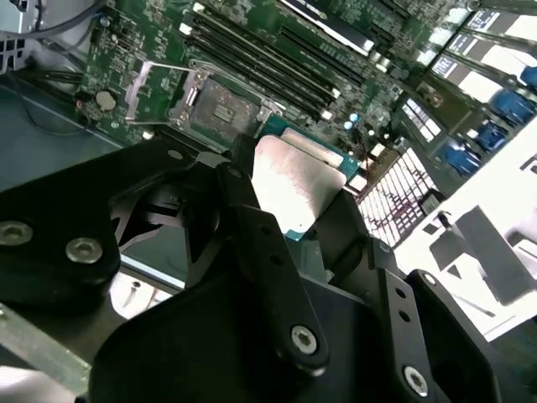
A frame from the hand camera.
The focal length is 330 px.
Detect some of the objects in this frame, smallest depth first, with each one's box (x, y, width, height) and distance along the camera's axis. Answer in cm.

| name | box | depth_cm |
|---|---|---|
| blue plastic part | [489, 89, 48, 37] | 19.4 |
| blue plastic part | [476, 122, 32, 30] | 21.1 |
| blue plastic part | [440, 144, 41, 33] | 21.4 |
| green computer motherboard | [79, 0, 377, 150] | 32.1 |

